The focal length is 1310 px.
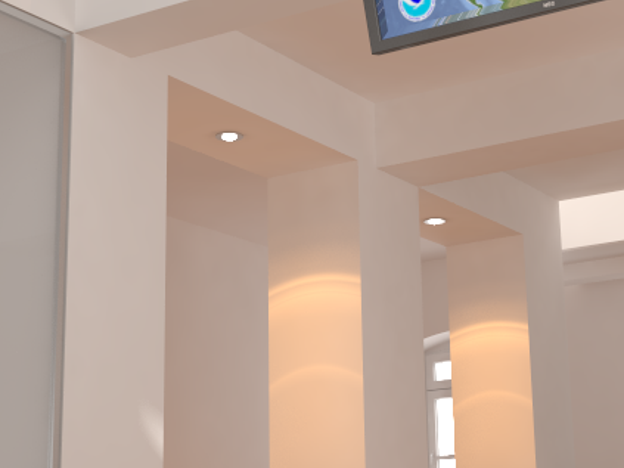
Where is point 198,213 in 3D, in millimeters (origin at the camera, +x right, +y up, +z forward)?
(-858, 158, 10158)

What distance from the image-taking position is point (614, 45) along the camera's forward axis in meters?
6.86

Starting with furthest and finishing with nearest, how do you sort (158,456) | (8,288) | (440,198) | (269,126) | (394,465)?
1. (440,198)
2. (394,465)
3. (269,126)
4. (158,456)
5. (8,288)

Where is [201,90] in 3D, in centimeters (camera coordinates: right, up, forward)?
(-52, 69, 637)

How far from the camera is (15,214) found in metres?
5.27

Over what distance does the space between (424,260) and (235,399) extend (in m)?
2.35

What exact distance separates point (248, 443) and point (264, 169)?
3653 mm

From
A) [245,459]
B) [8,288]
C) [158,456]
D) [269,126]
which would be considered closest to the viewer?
[8,288]

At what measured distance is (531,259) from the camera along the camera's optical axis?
9.36 metres

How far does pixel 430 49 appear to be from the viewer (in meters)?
6.92

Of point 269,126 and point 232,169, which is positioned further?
point 232,169

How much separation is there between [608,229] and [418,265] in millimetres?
3608

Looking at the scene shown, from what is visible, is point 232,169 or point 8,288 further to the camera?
point 232,169

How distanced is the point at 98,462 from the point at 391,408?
7.81ft

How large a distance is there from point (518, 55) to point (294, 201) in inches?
62.8

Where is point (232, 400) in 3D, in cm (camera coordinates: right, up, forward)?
(-62, -133, 1055)

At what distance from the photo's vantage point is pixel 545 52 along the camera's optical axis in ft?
22.9

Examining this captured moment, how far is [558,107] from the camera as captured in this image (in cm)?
705

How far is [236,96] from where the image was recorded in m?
6.59

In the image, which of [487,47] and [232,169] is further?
[232,169]

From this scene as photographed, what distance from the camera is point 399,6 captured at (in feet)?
15.2

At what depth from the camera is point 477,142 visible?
730 centimetres

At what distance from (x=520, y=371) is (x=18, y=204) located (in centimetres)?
474
